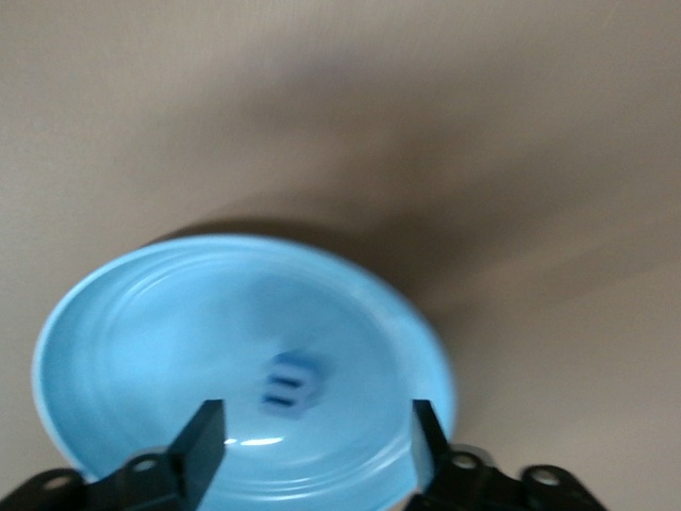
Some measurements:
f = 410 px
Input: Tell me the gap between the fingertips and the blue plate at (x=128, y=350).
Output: 10.6 centimetres.
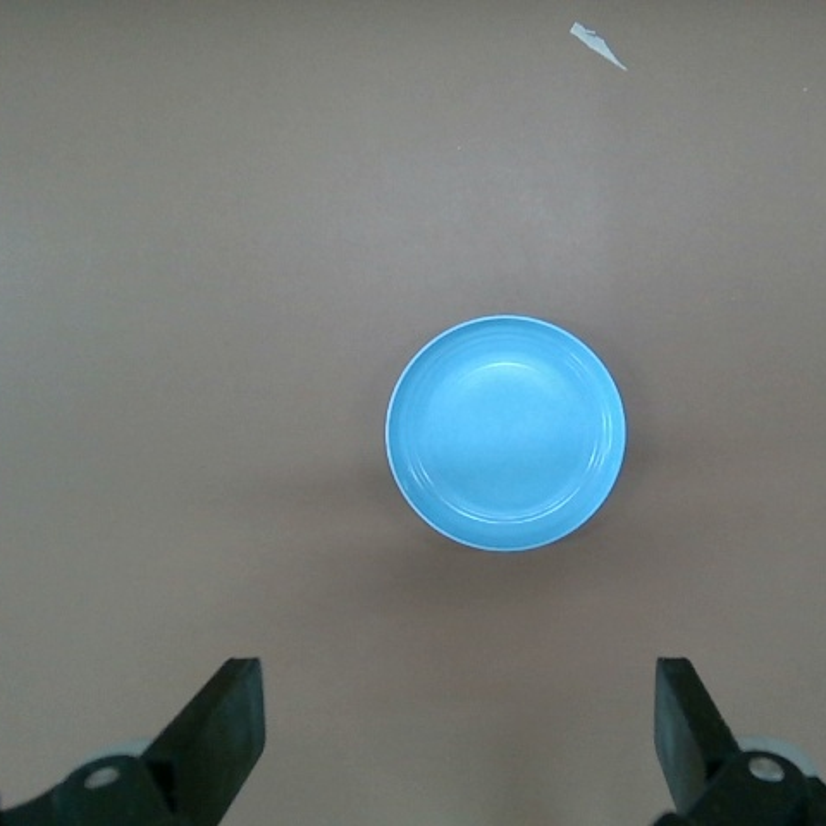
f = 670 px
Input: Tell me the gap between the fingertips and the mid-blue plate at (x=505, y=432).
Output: 40.8 centimetres.
